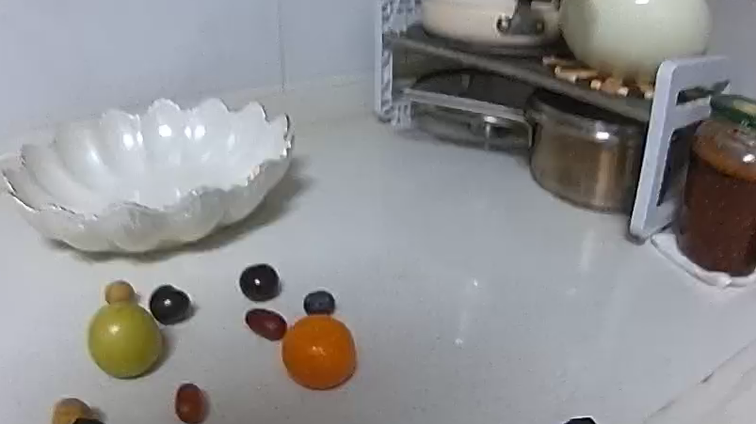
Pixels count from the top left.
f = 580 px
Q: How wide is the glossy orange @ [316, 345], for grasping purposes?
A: Something like 44 millimeters.
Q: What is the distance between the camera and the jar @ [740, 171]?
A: I'd estimate 381 millimeters.
